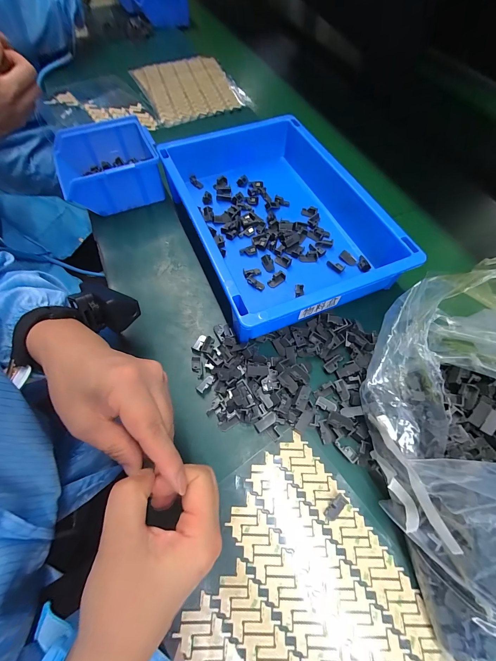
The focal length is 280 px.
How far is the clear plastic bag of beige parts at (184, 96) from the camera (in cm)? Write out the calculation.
Edges: (130, 73), (252, 108)
Physical span ≈ 25.9 cm
Span in pixels = √((252 − 130)² + (108 − 73)²) = 127 px
Distance = focal length × physical span ÷ span in pixels = 280 × 25.9 ÷ 127 = 57.1 cm
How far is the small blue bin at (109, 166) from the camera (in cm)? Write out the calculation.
Edges: (57, 178), (159, 158)
Physical span ≈ 15.1 cm
Span in pixels = √((159 − 57)² + (178 − 158)²) = 104 px
Distance = focal length × physical span ÷ span in pixels = 280 × 15.1 ÷ 104 = 40.7 cm
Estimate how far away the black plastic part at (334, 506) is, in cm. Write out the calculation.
Edges: (344, 495), (326, 519)
Physical span ≈ 2.6 cm
Span in pixels = √((344 − 326)² + (519 − 495)²) = 30 px
Distance = focal length × physical span ÷ span in pixels = 280 × 2.6 ÷ 30 = 24.3 cm
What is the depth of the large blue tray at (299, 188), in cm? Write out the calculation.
Edges: (225, 317), (417, 244)
Physical span ≈ 26.3 cm
Span in pixels = √((417 − 225)² + (317 − 244)²) = 205 px
Distance = focal length × physical span ÷ span in pixels = 280 × 26.3 ÷ 205 = 35.9 cm
